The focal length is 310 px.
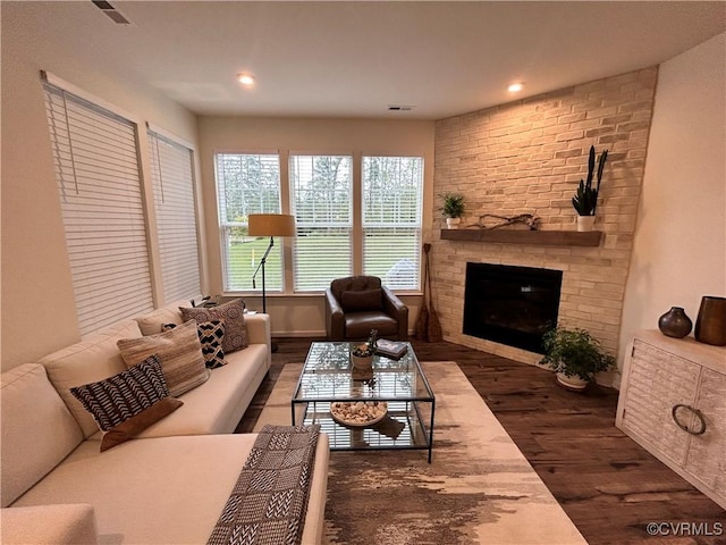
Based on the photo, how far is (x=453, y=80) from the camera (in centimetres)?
267

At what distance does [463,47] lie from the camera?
2.13m

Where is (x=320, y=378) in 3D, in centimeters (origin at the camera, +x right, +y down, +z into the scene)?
(-31, 76, 222)

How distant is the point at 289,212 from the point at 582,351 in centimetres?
338

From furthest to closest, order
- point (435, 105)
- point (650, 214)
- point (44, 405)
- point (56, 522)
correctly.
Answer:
point (435, 105)
point (650, 214)
point (44, 405)
point (56, 522)

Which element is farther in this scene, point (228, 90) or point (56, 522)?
point (228, 90)

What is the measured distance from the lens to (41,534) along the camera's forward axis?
82 cm

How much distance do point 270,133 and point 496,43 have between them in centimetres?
259

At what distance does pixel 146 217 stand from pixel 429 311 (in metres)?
3.21

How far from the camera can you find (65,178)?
1937 millimetres

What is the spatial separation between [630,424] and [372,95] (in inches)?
134

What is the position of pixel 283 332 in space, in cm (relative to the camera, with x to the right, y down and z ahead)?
(-106, 79, 411)

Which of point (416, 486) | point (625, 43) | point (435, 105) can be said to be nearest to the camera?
point (416, 486)

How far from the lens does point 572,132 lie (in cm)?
287

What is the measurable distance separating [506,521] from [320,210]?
338 centimetres

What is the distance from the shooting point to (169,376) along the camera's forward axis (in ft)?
6.08

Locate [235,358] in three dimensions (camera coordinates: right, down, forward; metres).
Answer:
(-1.00, 0.67, 2.42)

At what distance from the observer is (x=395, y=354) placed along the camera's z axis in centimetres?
250

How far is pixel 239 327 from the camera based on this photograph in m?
2.59

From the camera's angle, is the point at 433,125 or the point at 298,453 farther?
the point at 433,125

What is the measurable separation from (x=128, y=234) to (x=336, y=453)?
91.6 inches

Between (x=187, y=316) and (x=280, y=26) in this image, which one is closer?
(x=280, y=26)

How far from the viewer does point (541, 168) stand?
307 centimetres
